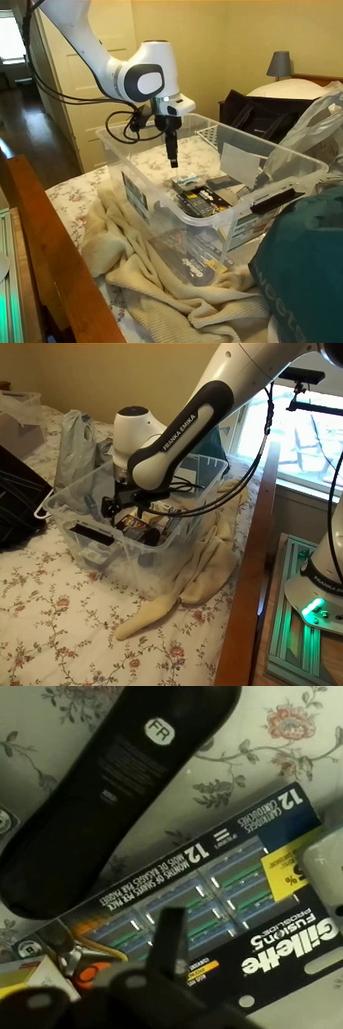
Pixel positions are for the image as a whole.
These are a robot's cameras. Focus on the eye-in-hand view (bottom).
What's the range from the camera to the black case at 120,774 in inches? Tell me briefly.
Roughly 11.2 inches.
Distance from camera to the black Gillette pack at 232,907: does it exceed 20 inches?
no
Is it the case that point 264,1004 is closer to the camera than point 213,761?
no
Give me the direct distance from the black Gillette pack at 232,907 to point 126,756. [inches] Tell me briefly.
4.5 inches or so.
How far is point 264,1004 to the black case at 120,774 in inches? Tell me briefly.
Best guess: 7.3 inches.
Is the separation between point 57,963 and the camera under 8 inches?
no
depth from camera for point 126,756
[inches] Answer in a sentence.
It's about 11.0 inches away.
